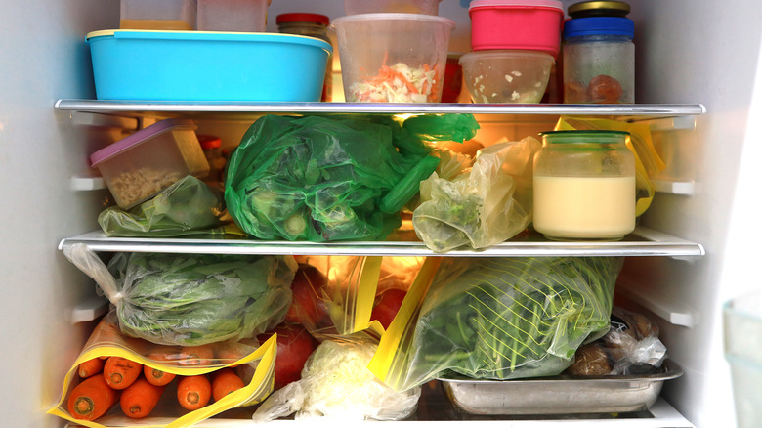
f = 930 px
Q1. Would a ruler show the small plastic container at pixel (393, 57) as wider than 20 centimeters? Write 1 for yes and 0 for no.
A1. 0

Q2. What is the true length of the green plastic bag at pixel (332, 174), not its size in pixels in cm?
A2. 21.4

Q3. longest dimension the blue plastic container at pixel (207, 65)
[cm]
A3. 18.7

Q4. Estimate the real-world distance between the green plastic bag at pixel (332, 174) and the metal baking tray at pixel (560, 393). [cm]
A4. 25.8

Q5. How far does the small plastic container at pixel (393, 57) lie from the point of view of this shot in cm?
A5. 76.9

